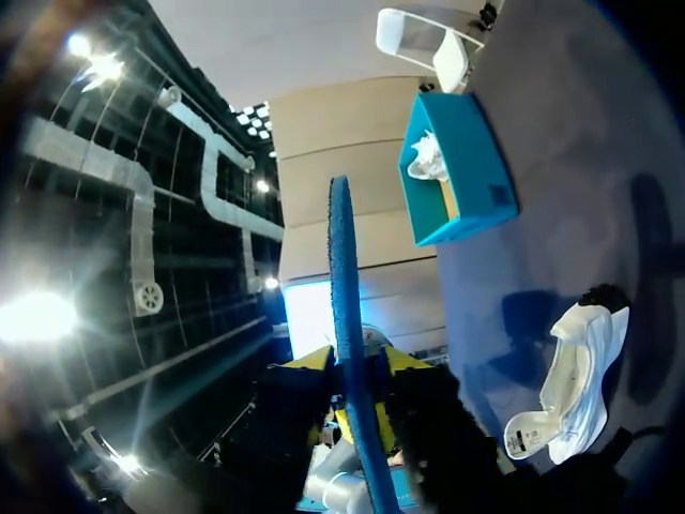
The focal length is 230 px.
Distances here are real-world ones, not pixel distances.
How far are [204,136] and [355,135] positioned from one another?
406.8cm

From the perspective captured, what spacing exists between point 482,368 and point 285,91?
2.098m

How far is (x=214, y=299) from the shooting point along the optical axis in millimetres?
4121

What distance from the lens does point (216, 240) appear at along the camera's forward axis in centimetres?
439.0

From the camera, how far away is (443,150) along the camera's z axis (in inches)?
14.15

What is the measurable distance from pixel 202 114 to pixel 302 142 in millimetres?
3952

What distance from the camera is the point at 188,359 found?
3.066m

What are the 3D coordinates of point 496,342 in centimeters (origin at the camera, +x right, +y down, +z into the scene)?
(36.8, 20.9, 49.4)

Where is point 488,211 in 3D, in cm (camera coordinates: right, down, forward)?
(23.6, -9.4, 35.1)

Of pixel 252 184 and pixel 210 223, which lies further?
pixel 252 184

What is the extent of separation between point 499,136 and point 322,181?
2165 mm

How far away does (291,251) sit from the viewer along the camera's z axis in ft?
7.108

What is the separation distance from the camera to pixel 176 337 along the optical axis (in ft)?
9.592

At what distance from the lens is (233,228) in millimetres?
4985

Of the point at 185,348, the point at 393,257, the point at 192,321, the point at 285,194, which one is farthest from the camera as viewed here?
the point at 192,321

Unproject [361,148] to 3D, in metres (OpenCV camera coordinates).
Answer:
(0.035, -1.268, 2.257)

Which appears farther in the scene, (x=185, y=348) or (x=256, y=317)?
(x=256, y=317)

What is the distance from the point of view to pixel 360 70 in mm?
1228

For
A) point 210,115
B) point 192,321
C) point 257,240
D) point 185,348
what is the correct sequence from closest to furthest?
point 185,348
point 192,321
point 210,115
point 257,240

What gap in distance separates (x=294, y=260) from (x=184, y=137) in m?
4.253

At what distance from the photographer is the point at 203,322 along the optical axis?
145.53 inches

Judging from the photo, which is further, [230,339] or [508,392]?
[230,339]

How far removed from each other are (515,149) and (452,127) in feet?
0.439
